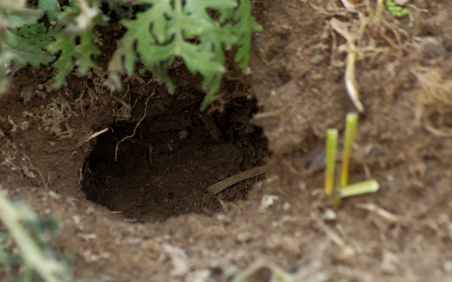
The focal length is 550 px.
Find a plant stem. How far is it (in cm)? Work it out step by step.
Position in the image: (348, 146)
Endpoints: (343, 186), (353, 113)
Size in pixels = √((353 − 343)² + (186 − 113)²) = 74 px
Actual size ≈ 3.2 cm
Depth = focal length × actual size / size in pixels = 550 × 3.2 / 74 = 23.8 cm
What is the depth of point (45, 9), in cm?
28.9
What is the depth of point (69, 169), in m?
0.318
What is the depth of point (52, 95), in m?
0.317
